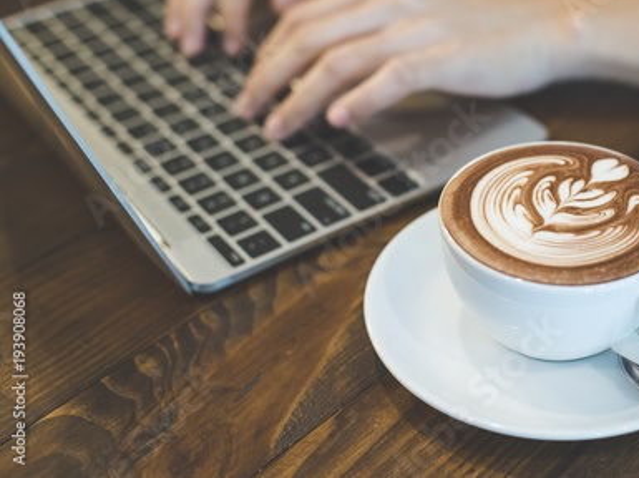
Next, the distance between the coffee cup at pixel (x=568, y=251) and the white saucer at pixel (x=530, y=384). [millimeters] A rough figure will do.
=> 56 mm
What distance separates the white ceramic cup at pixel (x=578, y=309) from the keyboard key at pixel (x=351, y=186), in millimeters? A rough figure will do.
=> 186 mm
